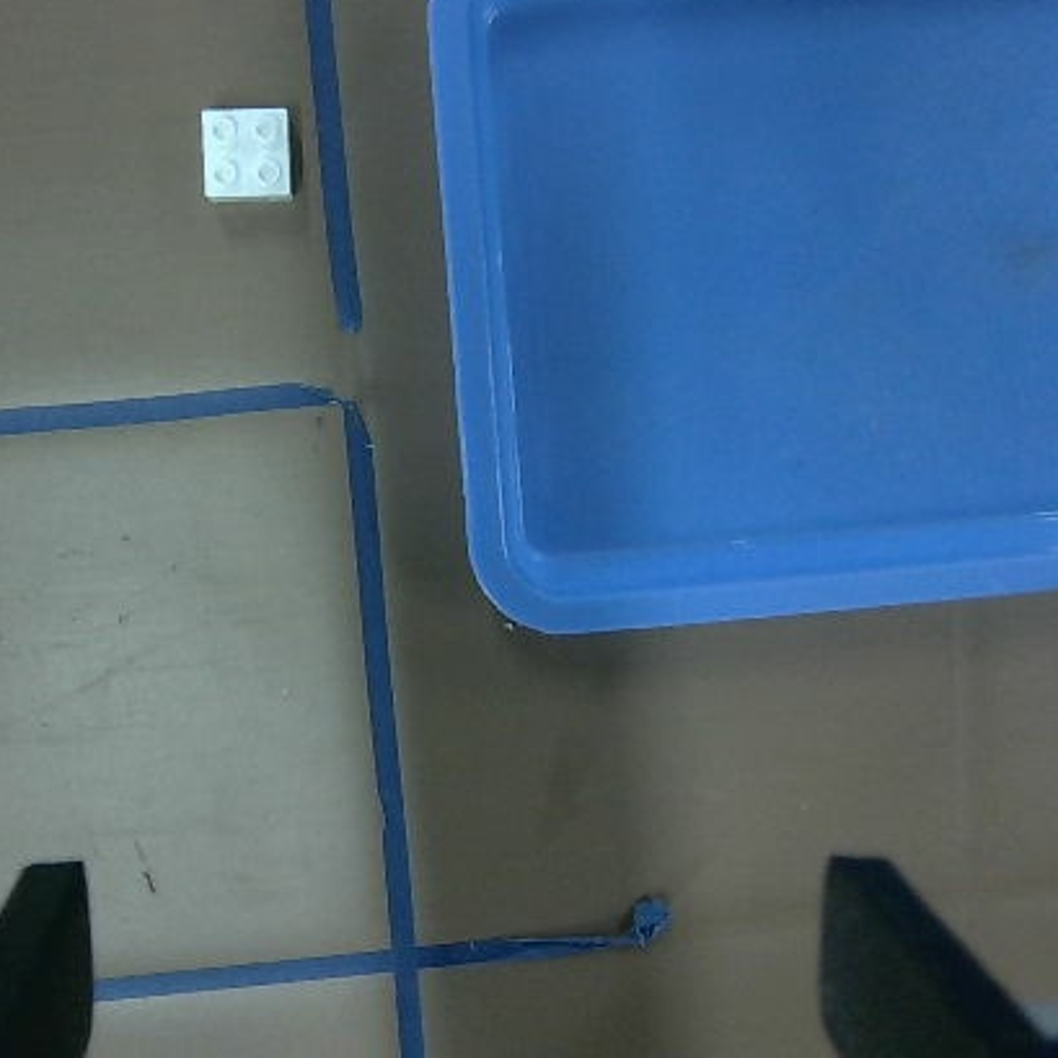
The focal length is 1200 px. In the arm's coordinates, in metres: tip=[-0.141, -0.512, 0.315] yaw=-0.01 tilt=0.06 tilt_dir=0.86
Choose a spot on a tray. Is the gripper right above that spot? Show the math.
Tray: at (813, 166)
Spot straight below the gripper: (378, 529)
Offset right in the image ≈ 0.174 m
Offset up in the image ≈ 0.141 m
Image right, in the arm's axes = (cos(yaw), sin(yaw)) = (cos(-0.01), sin(-0.01)) = (1.000, -0.010)
Image up, in the arm's axes = (-sin(yaw), cos(yaw)) = (0.010, 1.000)
Move = offset right × image right + offset up × image up = 0.174 × (1.000, -0.010) + 0.141 × (0.010, 1.000) = (0.175, 0.139) m
Goal = tip + move = (-0.141, -0.512) + (0.175, 0.139) = (0.034, -0.373) m
Distance to move = √(0.175² + 0.139²) = 0.223 m
Lined up (within 0.02 m)? 0.223 ≥ 0.02, so no
